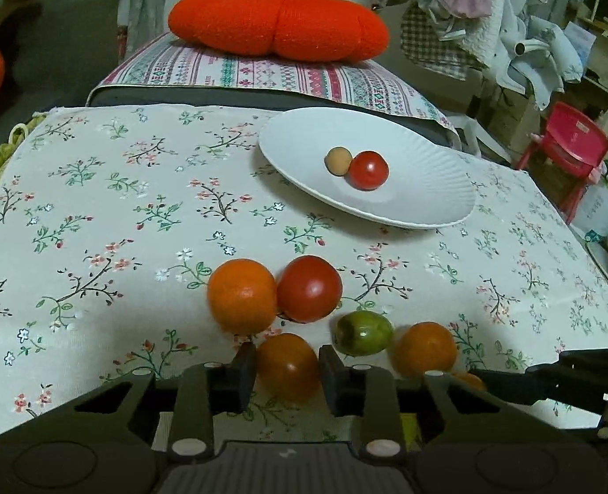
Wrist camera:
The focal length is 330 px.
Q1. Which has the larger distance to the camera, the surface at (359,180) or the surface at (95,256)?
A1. the surface at (359,180)

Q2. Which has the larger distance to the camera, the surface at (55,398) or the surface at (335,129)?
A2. the surface at (335,129)

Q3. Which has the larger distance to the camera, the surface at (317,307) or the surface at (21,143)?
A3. the surface at (21,143)

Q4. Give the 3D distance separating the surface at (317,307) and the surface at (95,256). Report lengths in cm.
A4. 15.8 centimetres

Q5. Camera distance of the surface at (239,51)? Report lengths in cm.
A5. 40.5 centimetres

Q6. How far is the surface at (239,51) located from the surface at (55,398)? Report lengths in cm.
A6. 45.9 centimetres

